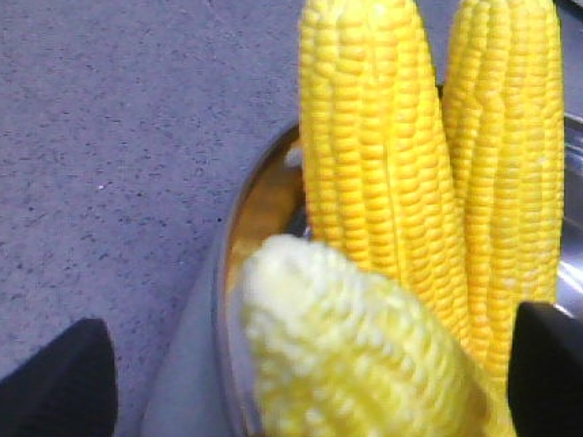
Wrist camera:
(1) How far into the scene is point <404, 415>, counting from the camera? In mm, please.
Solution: 121 mm.
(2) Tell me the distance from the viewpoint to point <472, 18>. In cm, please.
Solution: 24.2 cm.
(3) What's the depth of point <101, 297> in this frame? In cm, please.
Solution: 32.9 cm.
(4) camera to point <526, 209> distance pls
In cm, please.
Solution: 24.3 cm.
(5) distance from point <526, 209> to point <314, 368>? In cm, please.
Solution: 15.8 cm.
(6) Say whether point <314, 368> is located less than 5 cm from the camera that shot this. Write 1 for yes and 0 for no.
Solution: 0
